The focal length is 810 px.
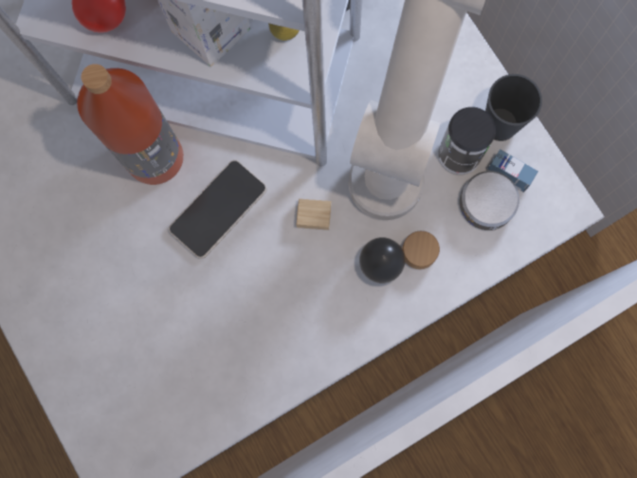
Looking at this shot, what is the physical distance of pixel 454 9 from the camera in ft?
2.640

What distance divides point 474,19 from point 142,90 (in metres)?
1.181

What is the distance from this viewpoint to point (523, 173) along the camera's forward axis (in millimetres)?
1180

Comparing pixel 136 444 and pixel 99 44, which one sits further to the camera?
pixel 136 444

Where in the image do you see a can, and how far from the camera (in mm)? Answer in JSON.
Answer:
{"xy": [489, 200], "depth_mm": 1179}

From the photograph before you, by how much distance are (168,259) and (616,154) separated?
974mm

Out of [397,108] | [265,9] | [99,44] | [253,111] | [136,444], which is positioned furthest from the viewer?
[253,111]

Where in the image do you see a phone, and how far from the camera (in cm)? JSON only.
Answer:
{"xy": [217, 209], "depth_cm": 121.2}

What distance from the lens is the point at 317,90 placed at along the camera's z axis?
3.048 ft

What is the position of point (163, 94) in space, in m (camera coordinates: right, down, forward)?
(-0.235, -0.219, 1.241)

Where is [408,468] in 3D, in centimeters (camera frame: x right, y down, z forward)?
(21.2, 54.3, 191.7)

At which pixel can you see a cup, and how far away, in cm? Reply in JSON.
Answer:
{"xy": [513, 104], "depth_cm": 121.5}

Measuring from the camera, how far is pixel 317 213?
1195mm

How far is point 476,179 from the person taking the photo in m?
1.185

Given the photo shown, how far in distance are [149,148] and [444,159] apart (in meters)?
0.425

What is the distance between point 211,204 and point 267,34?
0.970 feet

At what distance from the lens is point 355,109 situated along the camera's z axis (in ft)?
4.090

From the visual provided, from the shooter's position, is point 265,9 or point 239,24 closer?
point 265,9

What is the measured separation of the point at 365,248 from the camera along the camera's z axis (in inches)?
45.36

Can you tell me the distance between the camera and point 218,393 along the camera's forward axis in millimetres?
1168

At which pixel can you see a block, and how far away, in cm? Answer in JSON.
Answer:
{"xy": [314, 214], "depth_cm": 119.5}
